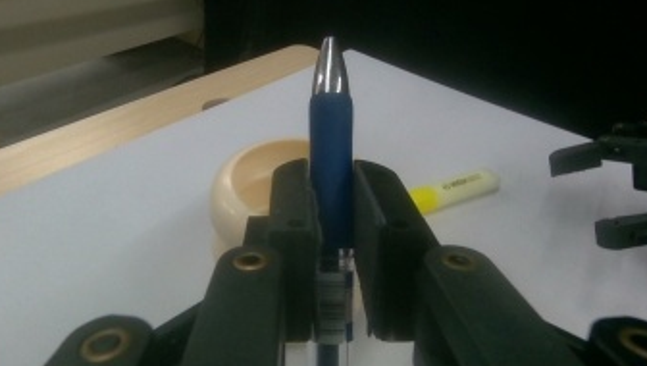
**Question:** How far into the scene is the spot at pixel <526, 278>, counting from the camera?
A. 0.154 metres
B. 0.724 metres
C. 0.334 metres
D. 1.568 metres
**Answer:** C

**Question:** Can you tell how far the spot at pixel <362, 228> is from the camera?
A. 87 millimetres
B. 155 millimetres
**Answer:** A

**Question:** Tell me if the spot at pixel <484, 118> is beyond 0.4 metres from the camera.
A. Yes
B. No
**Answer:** A

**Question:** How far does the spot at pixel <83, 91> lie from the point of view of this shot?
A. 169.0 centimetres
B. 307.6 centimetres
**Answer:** A

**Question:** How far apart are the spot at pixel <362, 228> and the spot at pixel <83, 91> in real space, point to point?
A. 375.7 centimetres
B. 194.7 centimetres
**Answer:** B

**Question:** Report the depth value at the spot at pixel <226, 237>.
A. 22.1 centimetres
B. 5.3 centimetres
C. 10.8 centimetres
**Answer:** A

